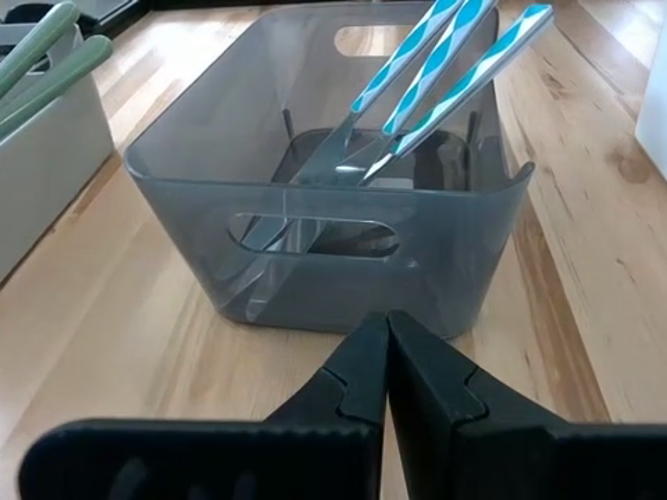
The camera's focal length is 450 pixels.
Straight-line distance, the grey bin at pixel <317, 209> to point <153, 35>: 502 mm.
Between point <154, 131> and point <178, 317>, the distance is 85 mm.
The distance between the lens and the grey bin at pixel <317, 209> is 144 mm.
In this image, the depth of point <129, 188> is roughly 296 mm.
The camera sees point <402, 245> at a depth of 150 mm.
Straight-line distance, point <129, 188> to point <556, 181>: 266 mm.
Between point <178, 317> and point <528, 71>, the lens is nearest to point <178, 317>.
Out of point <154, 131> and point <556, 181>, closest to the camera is point <154, 131>.
